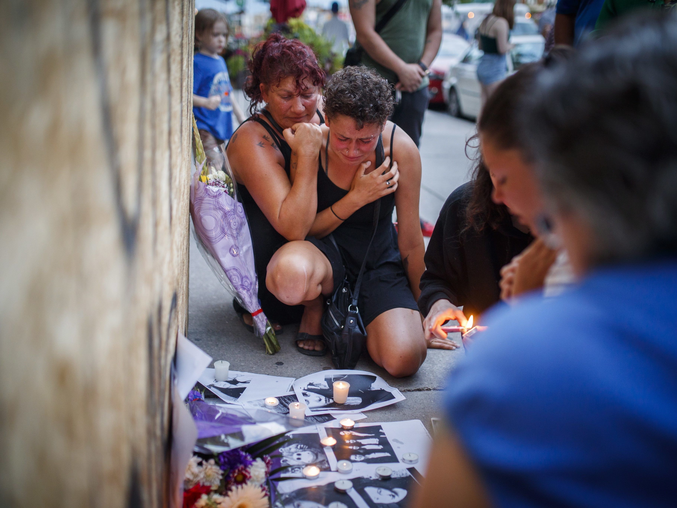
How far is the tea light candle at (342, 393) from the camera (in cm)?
206.4
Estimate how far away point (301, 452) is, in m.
1.691
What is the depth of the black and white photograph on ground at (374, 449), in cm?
180.7
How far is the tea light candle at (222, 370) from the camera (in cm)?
217.0
